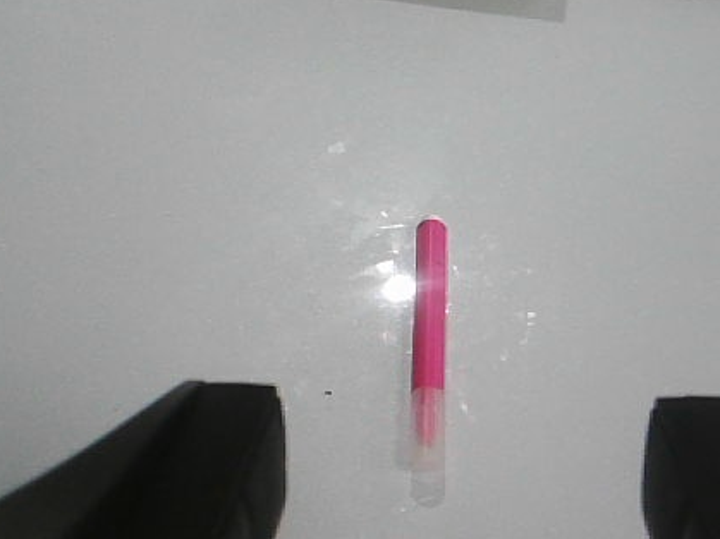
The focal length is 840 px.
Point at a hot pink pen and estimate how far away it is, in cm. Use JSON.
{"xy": [432, 249], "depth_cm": 42.6}
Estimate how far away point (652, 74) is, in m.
0.51
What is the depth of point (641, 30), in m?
0.53
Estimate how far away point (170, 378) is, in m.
0.40
